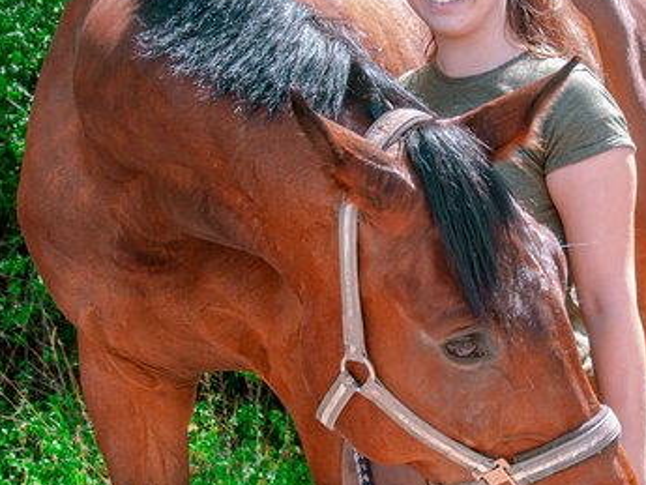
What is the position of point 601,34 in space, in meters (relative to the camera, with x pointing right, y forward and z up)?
(0.83, 3.97, 0.62)

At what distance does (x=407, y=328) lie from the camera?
1953 mm

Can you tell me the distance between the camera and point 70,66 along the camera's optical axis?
126 inches

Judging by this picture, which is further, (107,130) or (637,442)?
(107,130)

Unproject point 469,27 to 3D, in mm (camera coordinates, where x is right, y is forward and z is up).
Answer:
(253, 2294, 373)

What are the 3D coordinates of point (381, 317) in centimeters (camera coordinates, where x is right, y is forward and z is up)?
(9, 198, -11)

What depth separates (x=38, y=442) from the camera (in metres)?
6.01

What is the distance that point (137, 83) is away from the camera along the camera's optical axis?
2.52 metres

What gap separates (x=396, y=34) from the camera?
12.1ft

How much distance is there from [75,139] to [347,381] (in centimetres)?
130

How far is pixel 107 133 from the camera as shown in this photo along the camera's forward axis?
2665mm

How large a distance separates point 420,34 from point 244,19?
147 cm

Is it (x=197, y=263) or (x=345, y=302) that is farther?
(x=197, y=263)

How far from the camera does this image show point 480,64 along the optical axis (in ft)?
7.66

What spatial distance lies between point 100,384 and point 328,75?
125cm

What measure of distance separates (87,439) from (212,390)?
64 centimetres

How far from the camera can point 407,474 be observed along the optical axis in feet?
7.27

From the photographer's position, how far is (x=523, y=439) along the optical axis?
191 cm

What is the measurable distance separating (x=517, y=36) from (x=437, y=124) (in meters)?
0.47

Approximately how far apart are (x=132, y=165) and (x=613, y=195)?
3.34 feet

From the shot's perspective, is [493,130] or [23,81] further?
[23,81]

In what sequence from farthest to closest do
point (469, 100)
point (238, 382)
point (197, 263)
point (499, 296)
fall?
point (238, 382)
point (197, 263)
point (469, 100)
point (499, 296)

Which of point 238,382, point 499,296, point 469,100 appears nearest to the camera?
point 499,296
